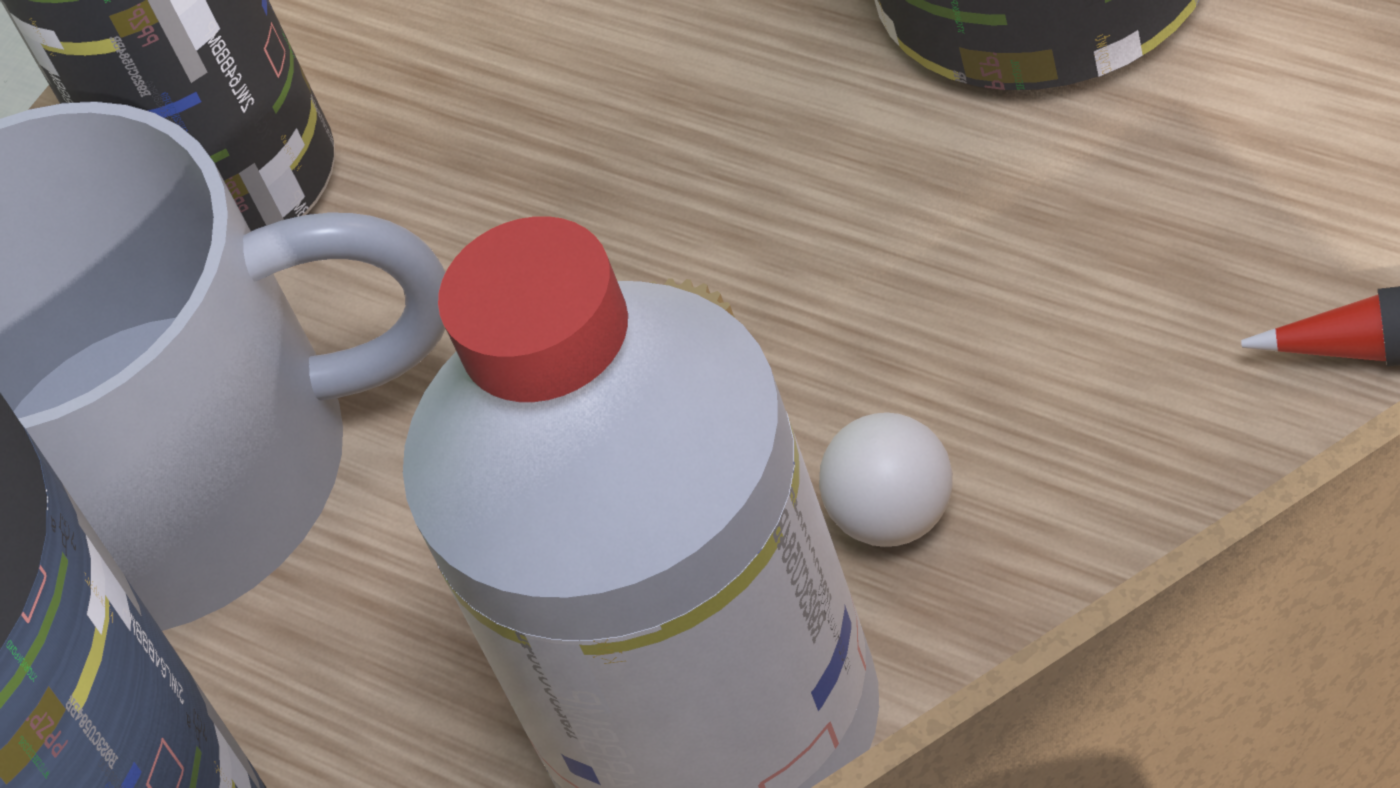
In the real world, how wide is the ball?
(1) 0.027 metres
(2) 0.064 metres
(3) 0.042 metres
(1) 0.027 metres
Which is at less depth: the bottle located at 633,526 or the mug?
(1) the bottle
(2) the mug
(1) the bottle
